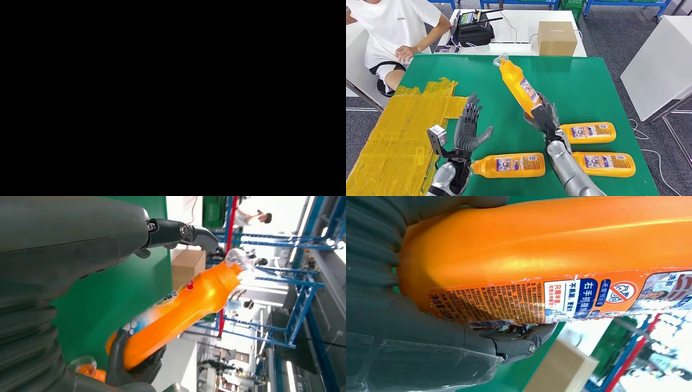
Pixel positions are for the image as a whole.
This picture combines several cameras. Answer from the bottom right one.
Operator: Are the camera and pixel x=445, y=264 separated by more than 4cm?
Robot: yes
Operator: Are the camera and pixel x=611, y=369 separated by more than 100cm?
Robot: yes
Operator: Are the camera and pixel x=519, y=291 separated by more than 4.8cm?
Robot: yes
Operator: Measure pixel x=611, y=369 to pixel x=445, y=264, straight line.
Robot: I'd say 1794mm.
